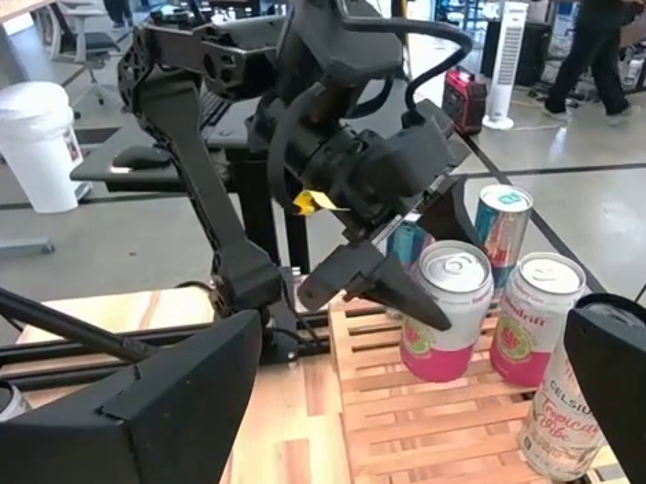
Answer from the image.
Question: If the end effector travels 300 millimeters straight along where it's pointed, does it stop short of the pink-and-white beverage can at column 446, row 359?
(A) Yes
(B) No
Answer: (B)

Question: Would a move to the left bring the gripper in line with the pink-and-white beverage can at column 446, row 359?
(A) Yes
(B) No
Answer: (B)

